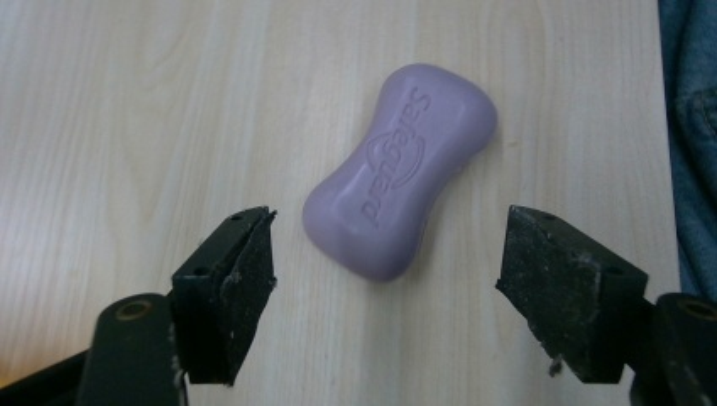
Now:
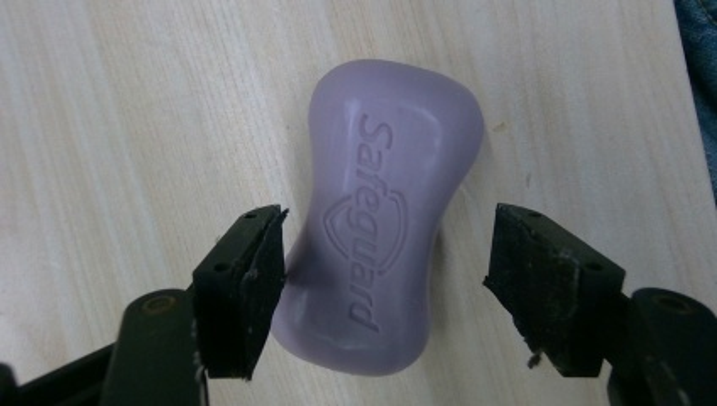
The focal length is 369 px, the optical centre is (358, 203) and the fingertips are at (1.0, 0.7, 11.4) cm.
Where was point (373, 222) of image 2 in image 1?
[399, 153]
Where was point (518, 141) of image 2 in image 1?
[524, 156]
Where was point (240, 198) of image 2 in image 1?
[314, 139]
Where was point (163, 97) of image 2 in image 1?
[293, 65]
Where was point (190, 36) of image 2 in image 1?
[324, 35]
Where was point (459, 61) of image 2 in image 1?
[495, 93]
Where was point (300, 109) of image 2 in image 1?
[376, 92]
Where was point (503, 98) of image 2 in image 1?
[520, 123]
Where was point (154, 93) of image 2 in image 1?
[288, 61]
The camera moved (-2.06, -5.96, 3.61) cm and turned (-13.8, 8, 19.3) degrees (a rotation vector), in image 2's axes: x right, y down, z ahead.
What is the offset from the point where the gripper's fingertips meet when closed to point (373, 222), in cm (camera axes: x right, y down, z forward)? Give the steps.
Match in image 1: (399, 153)
Lens distortion: small
Without the rotation = (399, 153) rotated by (13.8, -8, -19.3) degrees = (313, 57)
Parallax in y = 57 − 222 = -165 px
Pixels from centre = 57 − 203 = -146 px
Depth = (focal length × move down − pixels from centre × move ahead) ÷ parallax = (369 × (-5.96) − (-146) × 3.61) ÷ (-165) = (-2199.24 − (-527.06)) ÷ (-165) = -1672.18 ÷ (-165) = 10.1 cm
Right of the camera = (x − centre x) × depth ÷ focal length = (373 − 358) × 10.1 ÷ 369 = 0.4 cm
Down from the camera = (y − centre y) × depth ÷ focal length = (222 − 203) × 10.1 ÷ 369 = 0.5 cm
Offset = (right, down, depth) − fingertips = (0.4, 0.5, 10.1) − (1.0, 0.7, 11.4) = (-0.6, -0.2, -1.3) cm
Would closing now pinch that exact spot? yes
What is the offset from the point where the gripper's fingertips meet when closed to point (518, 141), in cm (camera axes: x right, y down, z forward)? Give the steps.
Match in image 1: (524, 156)
Lens distortion: small
Without the rotation = (524, 156) rotated by (13.8, -8, -19.3) degrees = (436, 20)
Parallax in y = 20 − 141 = -121 px
Pixels from centre = 20 − 203 = -183 px
Depth = (focal length × move down − pixels from centre × move ahead) ÷ parallax = (369 × (-5.96) − (-183) × 3.61) ÷ (-121) = (-2199.24 − (-660.63)) ÷ (-121) = -1538.61 ÷ (-121) = 12.7 cm
Right of the camera = (x − centre x) × depth ÷ focal length = (518 − 358) × 12.7 ÷ 369 = 5.5 cm
Down from the camera = (y − centre y) × depth ÷ focal length = (141 − 203) × 12.7 ÷ 369 = -2.1 cm
Offset = (right, down, depth) − fingertips = (5.5, -2.1, 12.7) − (1.0, 0.7, 11.4) = (4.5, -2.8, 1.3) cm
Would closing now pinch that exact spot? no
